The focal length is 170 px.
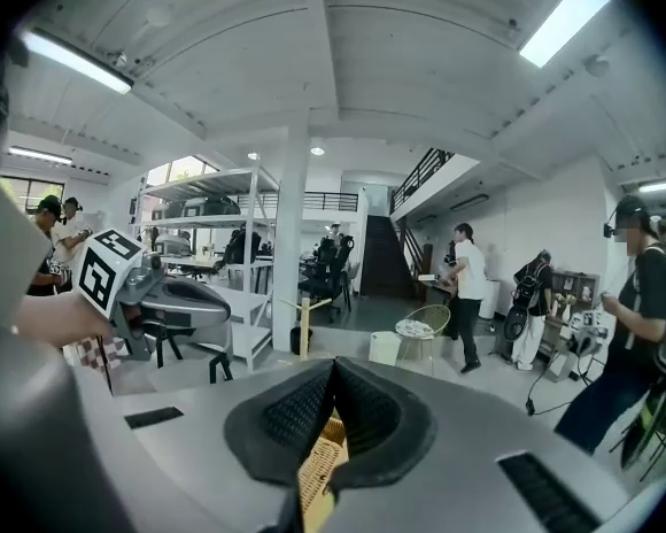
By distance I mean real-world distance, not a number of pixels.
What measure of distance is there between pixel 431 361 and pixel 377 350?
86.7 cm

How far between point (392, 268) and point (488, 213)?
8.763ft

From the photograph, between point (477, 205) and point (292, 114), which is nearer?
point (292, 114)

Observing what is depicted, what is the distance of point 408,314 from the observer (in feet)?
8.71

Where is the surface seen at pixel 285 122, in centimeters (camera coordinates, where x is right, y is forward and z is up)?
(-58.0, 171.9, 173.4)

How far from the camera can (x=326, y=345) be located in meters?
2.01

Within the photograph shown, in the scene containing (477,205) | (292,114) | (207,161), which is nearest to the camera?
(292,114)

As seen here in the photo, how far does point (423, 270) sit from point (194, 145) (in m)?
4.82

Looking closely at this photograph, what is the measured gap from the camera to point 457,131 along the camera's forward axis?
1517 mm

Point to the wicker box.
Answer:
[314,471]

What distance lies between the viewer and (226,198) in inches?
62.24

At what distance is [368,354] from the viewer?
1921 mm

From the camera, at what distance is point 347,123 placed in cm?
165.5

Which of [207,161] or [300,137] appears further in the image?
[207,161]

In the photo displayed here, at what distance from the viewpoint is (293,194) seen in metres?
1.79

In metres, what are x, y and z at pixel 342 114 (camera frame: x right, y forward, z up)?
(0.101, 1.639, 1.757)

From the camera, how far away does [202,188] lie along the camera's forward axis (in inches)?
66.15

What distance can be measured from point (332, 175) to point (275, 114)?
5.39 meters
